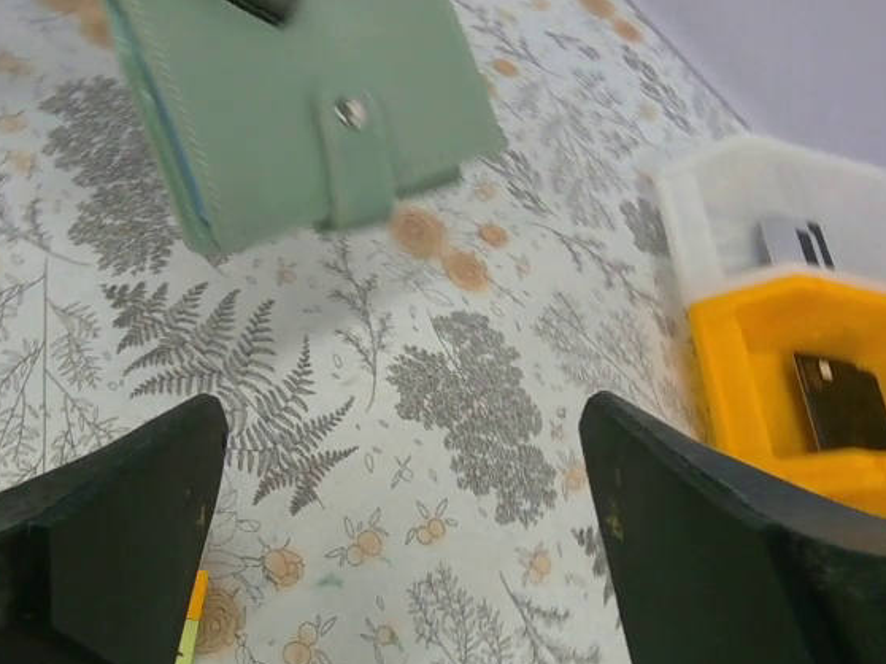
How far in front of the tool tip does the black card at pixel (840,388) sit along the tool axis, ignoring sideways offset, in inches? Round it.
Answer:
7
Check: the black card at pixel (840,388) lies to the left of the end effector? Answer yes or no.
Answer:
No.
